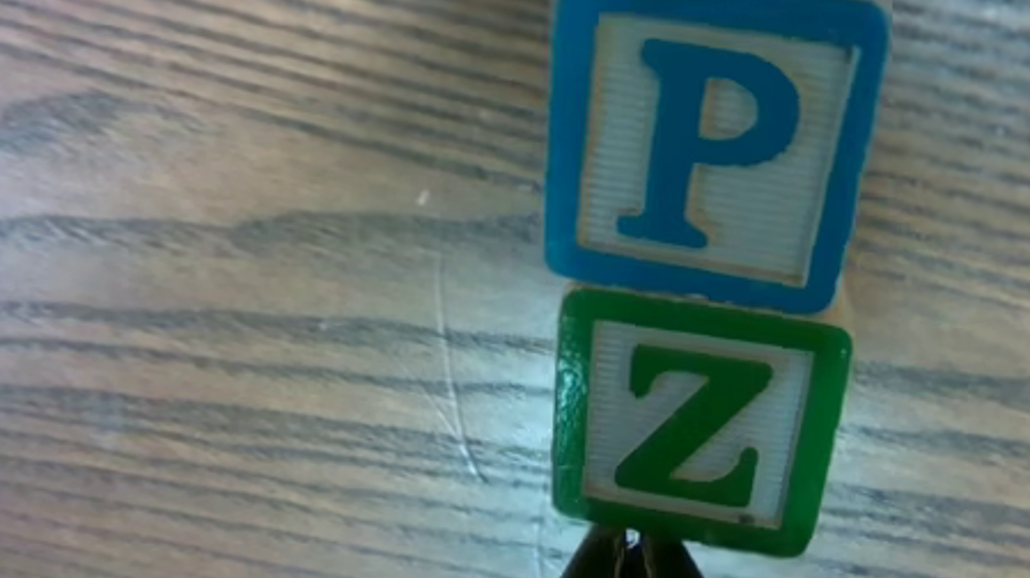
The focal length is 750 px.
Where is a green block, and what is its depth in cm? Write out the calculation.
Location: (698, 391)
Edges: (556, 399), (832, 444)
Size in pixels = sqrt((832 - 556)^2 + (444 - 399)^2) = 280 px
Actual size: about 3.1 cm
Depth = focal length * actual size / size in pixels = 750 * 3.1 / 280 = 8.3 cm
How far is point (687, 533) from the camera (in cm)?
8.7
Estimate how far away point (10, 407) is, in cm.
13.9
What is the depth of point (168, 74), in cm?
10.9
